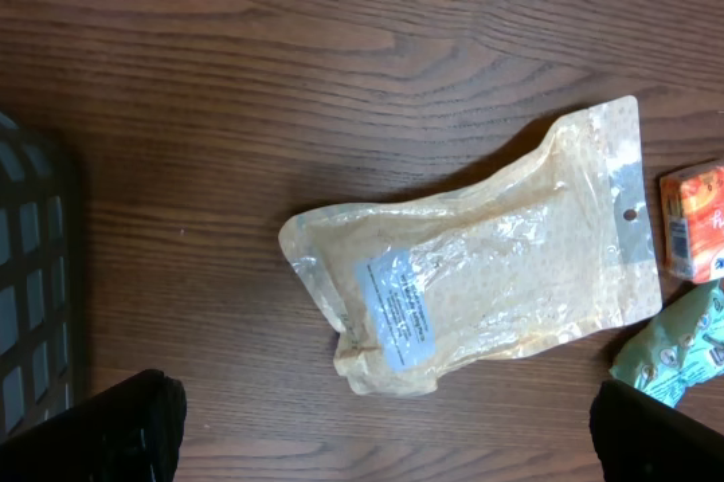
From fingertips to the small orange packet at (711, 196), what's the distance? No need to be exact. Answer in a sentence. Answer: It's 0.29 m.
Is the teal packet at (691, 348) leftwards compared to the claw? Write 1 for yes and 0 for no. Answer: 0
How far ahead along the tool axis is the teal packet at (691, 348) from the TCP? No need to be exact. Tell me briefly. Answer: Approx. 0.16 m.
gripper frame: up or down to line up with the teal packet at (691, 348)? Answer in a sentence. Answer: Move down.
